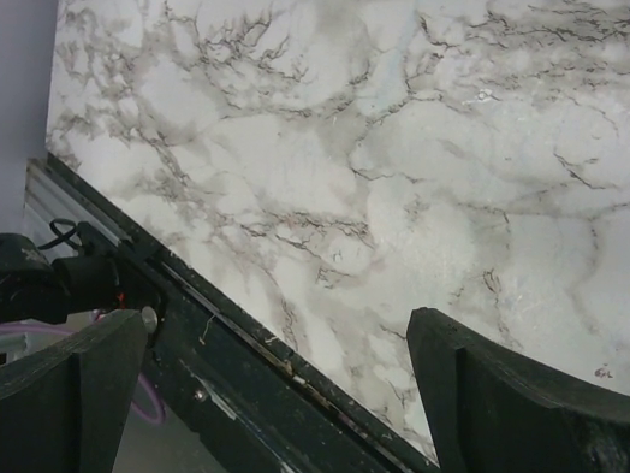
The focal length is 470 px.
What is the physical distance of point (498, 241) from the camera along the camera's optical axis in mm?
263

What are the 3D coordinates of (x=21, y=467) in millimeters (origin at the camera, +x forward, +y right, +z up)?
(78, -52, -41)

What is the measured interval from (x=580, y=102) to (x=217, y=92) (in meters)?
0.279

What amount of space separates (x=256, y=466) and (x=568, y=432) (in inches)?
15.24

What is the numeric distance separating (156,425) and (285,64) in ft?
1.301

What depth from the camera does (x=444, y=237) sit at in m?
0.283

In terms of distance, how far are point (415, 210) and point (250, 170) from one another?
0.493 ft

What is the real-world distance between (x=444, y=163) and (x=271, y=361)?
217 mm

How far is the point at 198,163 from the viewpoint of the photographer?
428 mm

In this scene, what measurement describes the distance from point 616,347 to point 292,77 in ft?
0.865

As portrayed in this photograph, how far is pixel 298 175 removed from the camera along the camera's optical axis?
0.353m

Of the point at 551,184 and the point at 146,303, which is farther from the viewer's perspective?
the point at 146,303

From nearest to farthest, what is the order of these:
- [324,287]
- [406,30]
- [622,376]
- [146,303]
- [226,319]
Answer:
[622,376], [406,30], [324,287], [226,319], [146,303]

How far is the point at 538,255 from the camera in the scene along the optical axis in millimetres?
251

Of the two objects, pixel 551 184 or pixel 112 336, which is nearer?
pixel 112 336

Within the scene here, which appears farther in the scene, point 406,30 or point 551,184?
point 406,30

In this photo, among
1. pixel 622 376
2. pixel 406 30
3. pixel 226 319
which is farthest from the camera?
pixel 226 319

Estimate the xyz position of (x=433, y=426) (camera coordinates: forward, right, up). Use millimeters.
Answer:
(125, 32, -51)

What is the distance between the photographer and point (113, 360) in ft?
0.397

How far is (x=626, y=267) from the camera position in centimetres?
22.6

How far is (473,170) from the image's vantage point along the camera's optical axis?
270 mm

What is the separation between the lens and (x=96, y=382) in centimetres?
11.0

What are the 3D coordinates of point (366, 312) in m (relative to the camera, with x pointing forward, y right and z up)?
(0.321, 0.035, -0.052)
